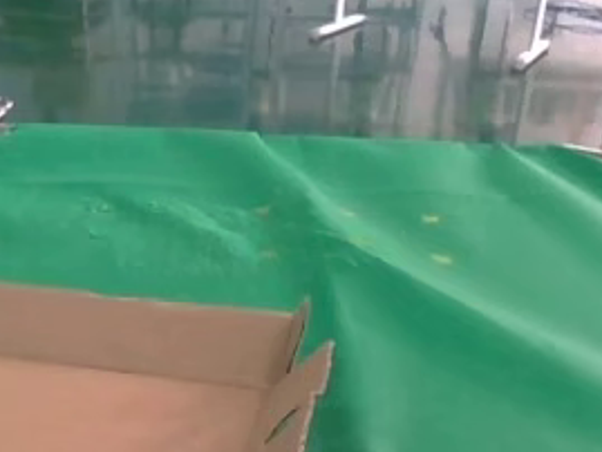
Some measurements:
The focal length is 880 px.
So how far away from us is point x=182, y=283 in this picture?
(A) 4.6 inches
(B) 9.6 inches
(C) 41.3 inches
(D) 19.9 inches
D
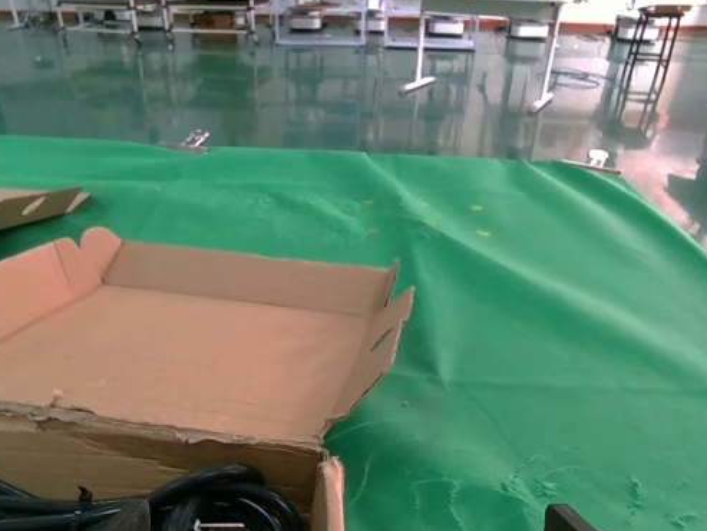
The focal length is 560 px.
So how far away from us is point x=491, y=276 in this picture?
(A) 28.6 inches
(B) 18.6 inches
B
